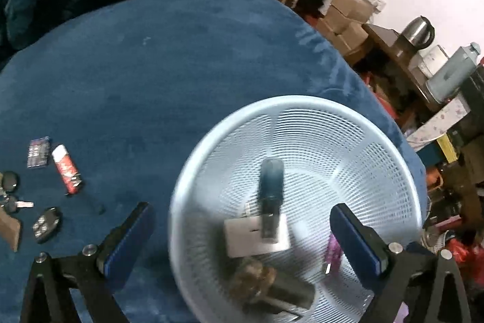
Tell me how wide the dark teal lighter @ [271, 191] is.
27 mm
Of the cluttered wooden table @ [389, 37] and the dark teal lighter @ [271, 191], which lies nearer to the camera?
the dark teal lighter
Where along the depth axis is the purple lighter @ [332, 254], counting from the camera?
203 mm
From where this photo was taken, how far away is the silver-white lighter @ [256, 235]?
196 mm
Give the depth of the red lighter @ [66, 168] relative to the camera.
195 mm
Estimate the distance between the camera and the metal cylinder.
151 mm
